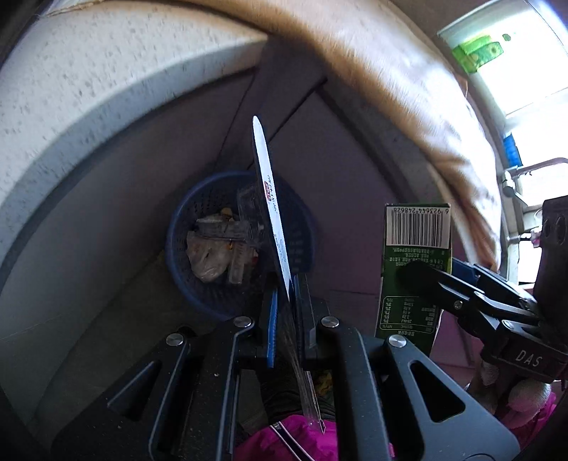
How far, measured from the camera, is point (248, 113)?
0.280 m

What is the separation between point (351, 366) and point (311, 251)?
0.332 metres

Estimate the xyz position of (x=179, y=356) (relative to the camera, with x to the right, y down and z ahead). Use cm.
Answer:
(-3.5, 4.4, 5.7)

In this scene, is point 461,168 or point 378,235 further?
point 378,235

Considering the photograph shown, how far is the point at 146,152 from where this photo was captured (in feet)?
0.537

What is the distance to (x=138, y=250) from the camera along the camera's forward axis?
424 mm

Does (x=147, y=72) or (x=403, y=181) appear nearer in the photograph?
(x=147, y=72)

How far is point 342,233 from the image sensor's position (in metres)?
0.372

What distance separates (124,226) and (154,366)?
0.276 meters

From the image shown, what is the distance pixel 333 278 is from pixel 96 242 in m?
0.474

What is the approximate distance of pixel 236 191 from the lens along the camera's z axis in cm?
41.3

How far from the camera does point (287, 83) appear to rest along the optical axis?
0.759 ft

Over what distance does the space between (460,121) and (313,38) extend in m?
0.235

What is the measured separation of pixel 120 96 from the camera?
6.8cm

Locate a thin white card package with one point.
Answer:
(272,209)

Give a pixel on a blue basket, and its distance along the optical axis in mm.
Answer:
[302,244], 409 mm

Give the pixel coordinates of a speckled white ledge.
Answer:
(88, 88)

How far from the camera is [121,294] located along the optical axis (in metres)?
0.619

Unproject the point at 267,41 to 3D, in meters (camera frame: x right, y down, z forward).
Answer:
(-0.012, -0.125, 0.111)

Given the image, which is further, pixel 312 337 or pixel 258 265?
pixel 258 265
